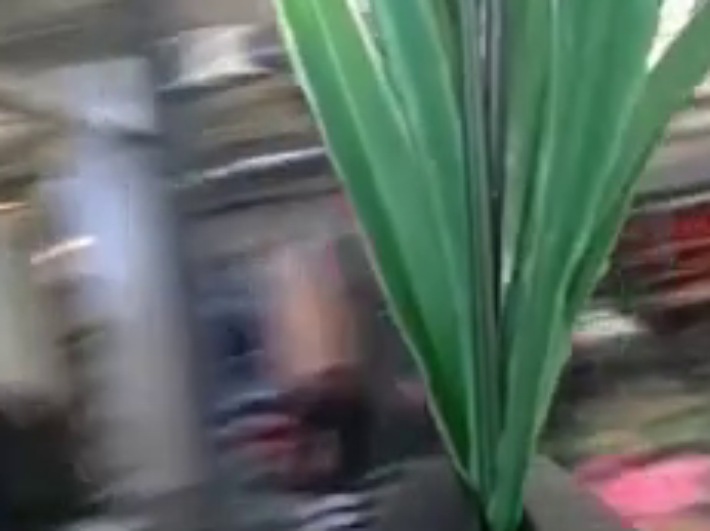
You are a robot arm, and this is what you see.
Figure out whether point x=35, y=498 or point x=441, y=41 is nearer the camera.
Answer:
point x=441, y=41
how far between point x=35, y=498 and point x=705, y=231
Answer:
3.26 m
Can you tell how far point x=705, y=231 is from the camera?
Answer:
4.58 m
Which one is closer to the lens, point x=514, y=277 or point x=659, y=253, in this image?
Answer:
point x=514, y=277
